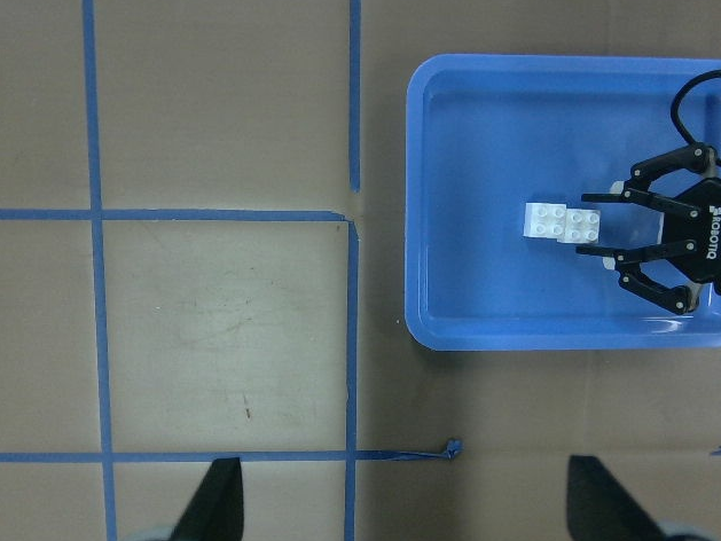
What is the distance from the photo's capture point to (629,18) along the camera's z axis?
1.621 ft

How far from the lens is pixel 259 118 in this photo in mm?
494

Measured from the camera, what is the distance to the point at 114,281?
50.7 cm

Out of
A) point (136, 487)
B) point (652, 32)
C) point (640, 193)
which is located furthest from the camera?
point (136, 487)

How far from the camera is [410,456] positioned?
1.764 ft

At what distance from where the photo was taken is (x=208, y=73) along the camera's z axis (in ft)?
1.601

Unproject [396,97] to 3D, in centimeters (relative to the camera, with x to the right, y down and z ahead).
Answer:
(3.3, -16.1, 49.6)

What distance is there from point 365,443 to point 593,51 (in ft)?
1.435

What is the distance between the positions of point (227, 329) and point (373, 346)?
14.2cm

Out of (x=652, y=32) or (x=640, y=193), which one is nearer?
(x=640, y=193)

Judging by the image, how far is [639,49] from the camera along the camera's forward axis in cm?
49.8

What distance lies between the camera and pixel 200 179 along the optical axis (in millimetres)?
499

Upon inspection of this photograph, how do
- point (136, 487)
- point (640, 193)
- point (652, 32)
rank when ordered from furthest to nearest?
point (136, 487) → point (652, 32) → point (640, 193)

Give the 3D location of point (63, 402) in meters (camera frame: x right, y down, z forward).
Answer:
(-0.289, 0.129, 0.519)

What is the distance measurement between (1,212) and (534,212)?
495mm

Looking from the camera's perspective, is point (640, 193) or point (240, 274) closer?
point (640, 193)

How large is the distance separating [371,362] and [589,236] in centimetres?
23.9

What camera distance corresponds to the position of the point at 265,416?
528mm

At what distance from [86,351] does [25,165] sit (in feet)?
0.596

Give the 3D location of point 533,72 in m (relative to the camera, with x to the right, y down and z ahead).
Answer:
(0.153, -0.175, 0.469)

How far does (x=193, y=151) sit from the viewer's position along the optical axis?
1.627 feet

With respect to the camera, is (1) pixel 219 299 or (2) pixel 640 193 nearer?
(2) pixel 640 193

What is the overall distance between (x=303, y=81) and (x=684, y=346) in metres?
0.439
